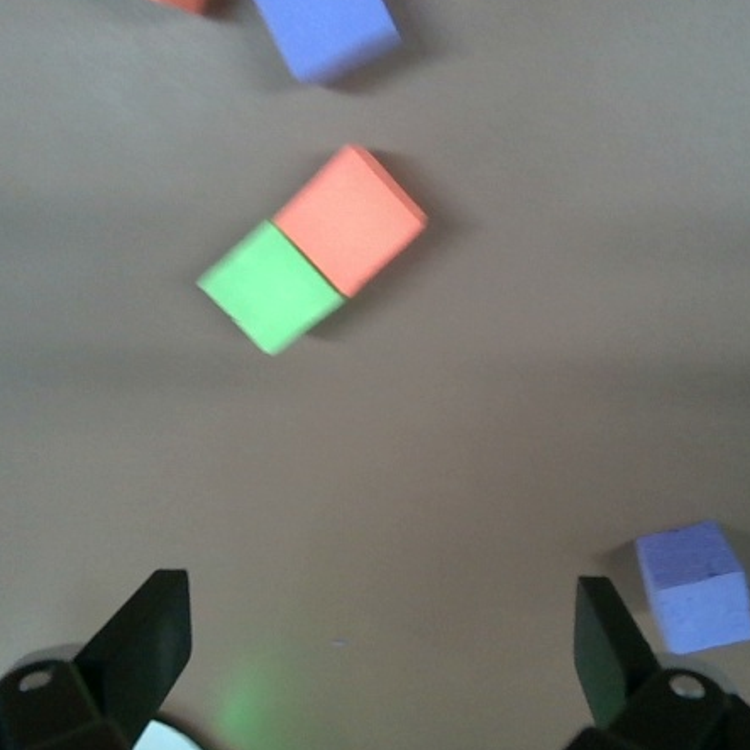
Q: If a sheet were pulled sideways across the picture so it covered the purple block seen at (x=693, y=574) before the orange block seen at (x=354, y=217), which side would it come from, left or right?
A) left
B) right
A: B) right
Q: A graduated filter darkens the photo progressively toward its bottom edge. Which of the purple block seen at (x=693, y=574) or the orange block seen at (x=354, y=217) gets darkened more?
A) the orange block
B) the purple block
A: B) the purple block
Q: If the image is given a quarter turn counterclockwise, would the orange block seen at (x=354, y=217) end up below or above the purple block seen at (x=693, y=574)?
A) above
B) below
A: B) below
